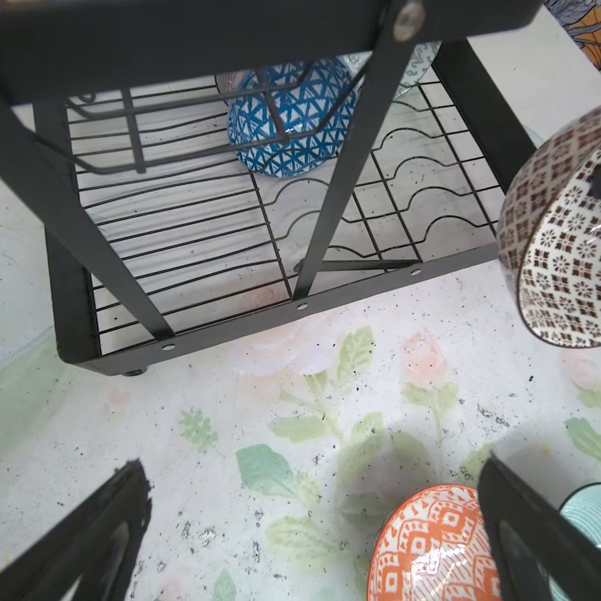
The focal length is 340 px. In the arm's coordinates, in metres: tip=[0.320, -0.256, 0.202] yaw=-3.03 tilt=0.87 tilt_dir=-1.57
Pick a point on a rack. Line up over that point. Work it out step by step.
Rack: at (75, 291)
Going straight down, the gripper lands at: (282, 456)
Error right in the picture ≈ -0.154 m
Error up in the picture ≈ 0.106 m
Picture right, in the arm's axes = (cos(yaw), sin(yaw)) = (cos(-3.03), sin(-3.03)) = (-0.994, -0.111)
Picture up, in the arm's axes = (-sin(yaw), cos(yaw)) = (0.111, -0.994)
Move = error right × picture right + error up × picture up = -0.154 × (-0.994, -0.111) + 0.106 × (0.111, -0.994) = (0.165, -0.088) m
New position = tip + move = (0.320, -0.256) + (0.165, -0.088) = (0.485, -0.344) m
Length of the move = √(0.165² + (-0.088)²) = 0.187 m
Already lined up (within 0.02 m)? 0.187 ≥ 0.02, so no
